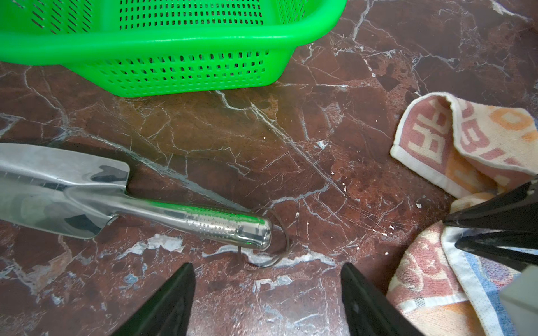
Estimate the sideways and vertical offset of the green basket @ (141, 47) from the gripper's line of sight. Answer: Roughly 7.3 cm to the left and 9.7 cm up.
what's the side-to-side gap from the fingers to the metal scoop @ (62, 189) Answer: Roughly 17.7 cm to the left.
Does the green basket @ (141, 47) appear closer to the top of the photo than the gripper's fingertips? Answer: Yes.
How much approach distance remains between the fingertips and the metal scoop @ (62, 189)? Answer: 7.9 cm.
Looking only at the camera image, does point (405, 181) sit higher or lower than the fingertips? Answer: In the camera image, point (405, 181) appears higher than the fingertips.
